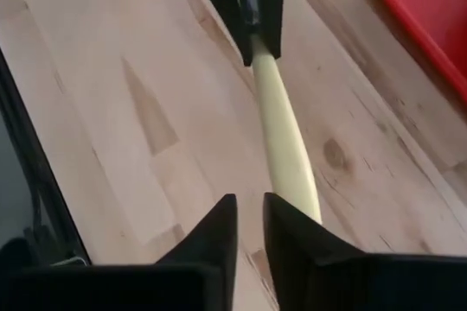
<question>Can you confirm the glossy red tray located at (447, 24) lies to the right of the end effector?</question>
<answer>Yes</answer>
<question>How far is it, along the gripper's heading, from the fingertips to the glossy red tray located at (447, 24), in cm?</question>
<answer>18.4</answer>
